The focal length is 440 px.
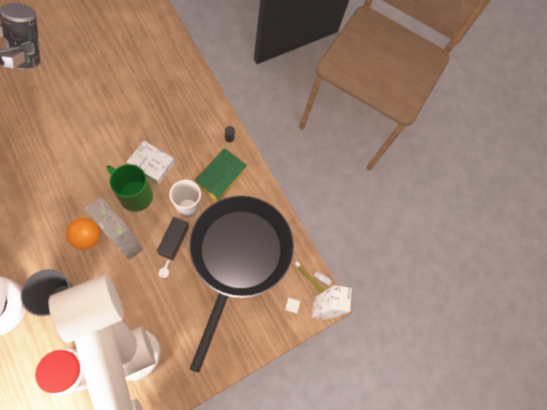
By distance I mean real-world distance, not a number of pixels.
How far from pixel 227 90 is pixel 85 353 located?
1.69m

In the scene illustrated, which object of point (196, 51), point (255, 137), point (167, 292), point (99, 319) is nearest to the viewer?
point (99, 319)

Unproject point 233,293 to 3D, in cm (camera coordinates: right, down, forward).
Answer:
(-8.9, 19.7, 98.1)

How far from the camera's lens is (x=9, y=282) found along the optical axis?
93.4 centimetres

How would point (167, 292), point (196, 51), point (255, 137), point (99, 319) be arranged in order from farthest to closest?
1. point (255, 137)
2. point (196, 51)
3. point (167, 292)
4. point (99, 319)

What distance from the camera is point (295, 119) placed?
2.16 metres

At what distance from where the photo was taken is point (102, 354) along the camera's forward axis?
0.69 metres

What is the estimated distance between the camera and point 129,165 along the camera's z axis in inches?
38.71

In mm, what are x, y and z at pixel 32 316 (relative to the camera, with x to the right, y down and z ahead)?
(-521, 241, 950)

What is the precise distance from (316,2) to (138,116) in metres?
1.27

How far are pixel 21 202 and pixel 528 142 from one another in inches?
90.65

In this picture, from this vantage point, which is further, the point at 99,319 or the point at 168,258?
the point at 168,258

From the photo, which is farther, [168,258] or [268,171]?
[268,171]

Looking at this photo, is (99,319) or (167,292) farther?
(167,292)

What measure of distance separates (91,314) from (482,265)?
184.6 cm

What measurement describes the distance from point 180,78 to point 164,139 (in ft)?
0.62

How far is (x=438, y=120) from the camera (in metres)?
2.26

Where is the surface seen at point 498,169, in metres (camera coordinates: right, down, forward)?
(1.127, -0.177, 2.202)

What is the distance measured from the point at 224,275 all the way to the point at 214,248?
6.7 cm

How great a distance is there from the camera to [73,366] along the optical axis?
0.79 meters

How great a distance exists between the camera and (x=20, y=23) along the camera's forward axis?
0.89 m

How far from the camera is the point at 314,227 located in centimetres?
199.0

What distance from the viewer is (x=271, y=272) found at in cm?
103.7
